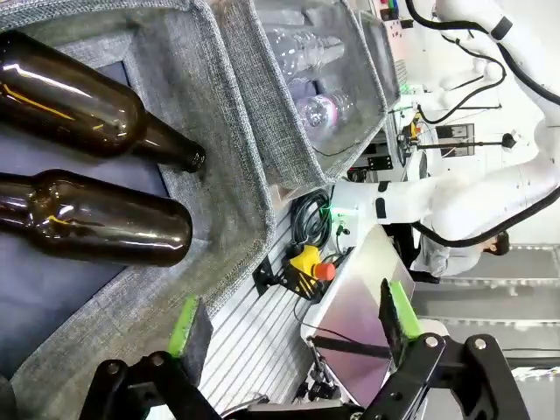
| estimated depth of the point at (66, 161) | 7.9 inches |
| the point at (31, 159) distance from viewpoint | 6.8 inches |
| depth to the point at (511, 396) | 2.5 inches |
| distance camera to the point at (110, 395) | 3.0 inches |
